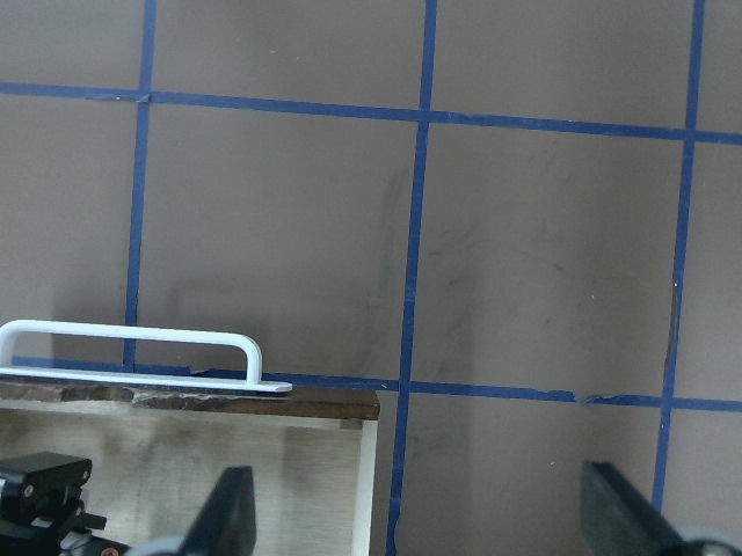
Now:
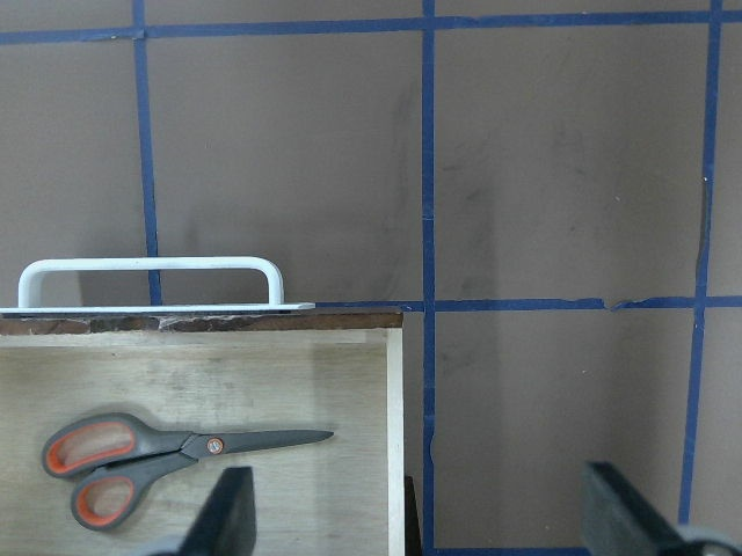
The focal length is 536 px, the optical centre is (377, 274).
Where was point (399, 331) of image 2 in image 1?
[375, 423]
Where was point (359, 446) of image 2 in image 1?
[324, 533]
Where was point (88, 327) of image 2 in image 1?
[59, 395]
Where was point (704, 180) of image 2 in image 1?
[674, 285]
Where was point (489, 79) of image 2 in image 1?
[478, 173]
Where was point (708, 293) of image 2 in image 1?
[675, 395]
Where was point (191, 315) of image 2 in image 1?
[167, 391]
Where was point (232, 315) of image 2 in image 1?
[208, 394]
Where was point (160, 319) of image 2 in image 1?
[134, 392]
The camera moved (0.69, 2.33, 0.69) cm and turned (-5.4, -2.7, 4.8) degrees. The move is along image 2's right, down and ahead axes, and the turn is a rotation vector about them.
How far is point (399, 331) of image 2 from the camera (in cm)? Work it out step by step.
Same point in image 1: (375, 423)
Lens distortion: small
Without the rotation = (375, 423) rotated by (5.4, 2.7, -4.8) degrees = (410, 369)
Disparity in y = 369 - 331 = 38 px
Pixels from centre = 369 - 274 = 95 px
Depth = (focal length · move down - pixels from centre · move ahead) / disparity = (536 · 2.33 - 95 · 0.69) / 38 = (1248.88 - 65.55) / 38 = 1183.33 / 38 = 31.1 cm
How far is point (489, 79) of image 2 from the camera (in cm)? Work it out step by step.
Same point in image 1: (478, 173)
Lens distortion: small
Without the rotation = (478, 173) rotated by (5.4, 2.7, -4.8) degrees = (496, 109)
Disparity in y = 109 - 79 = 30 px
Pixels from centre = 109 - 274 = -165 px
Depth = (focal length · move down - pixels from centre · move ahead) / disparity = (536 · 2.33 - (-165) · 0.69) / 30 = (1248.88 - (-113.85)) / 30 = 1362.73 / 30 = 45.4 cm
